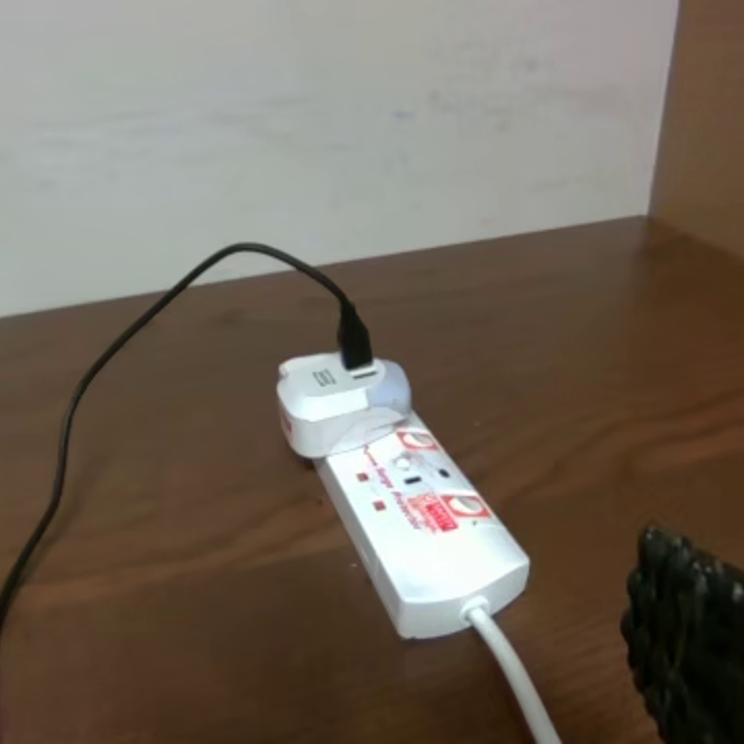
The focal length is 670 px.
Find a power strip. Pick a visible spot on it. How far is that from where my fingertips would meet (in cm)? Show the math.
Where the fingertips would meet: at (281, 614), depth ≈ 9.5 cm
Power strip: at (443, 556), depth ≈ 28.6 cm
Forward = object depth - fingertip depth = 28.6 - 9.5 = 19.1 cm
Right of the fingertips ≈ 6.9 cm
Down from the fingertips ≈ 4.6 cm
Total distance = √(forward² + right² + down²) = √(19.1² + 6.9² + 4.6²) = 20.8 cm
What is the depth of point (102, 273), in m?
0.602
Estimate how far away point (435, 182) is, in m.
0.642
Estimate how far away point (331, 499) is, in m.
0.354
